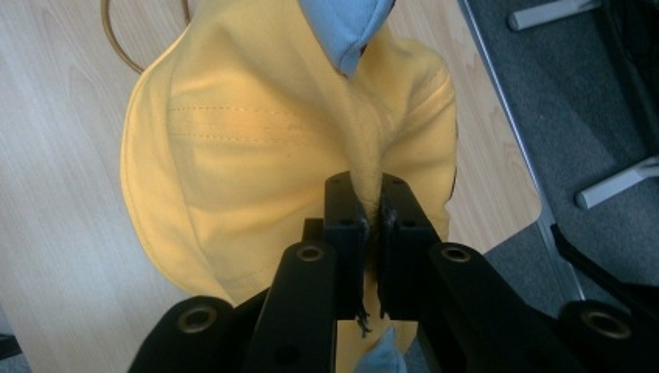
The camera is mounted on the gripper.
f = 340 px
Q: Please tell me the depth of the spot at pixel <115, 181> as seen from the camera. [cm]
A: 32.7 centimeters
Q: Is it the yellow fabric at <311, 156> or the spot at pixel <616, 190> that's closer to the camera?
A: the yellow fabric at <311, 156>
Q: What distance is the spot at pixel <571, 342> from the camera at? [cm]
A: 5.5 centimeters
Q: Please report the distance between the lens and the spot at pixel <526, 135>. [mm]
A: 1268 millimeters
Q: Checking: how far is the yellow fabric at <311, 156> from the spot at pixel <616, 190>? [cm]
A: 164.6 centimeters
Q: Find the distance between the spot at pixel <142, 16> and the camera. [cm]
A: 34.8 centimeters
